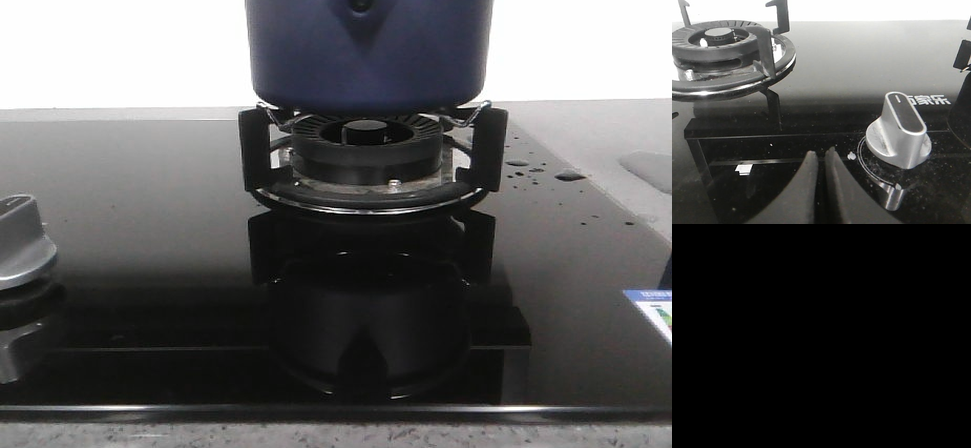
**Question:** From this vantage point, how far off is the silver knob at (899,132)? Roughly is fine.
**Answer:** The camera is 0.14 metres from the silver knob at (899,132).

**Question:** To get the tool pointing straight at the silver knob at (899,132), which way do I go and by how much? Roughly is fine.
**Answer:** Needs 0.05 metres to the right and 0.01 metres up to point at the silver knob at (899,132).

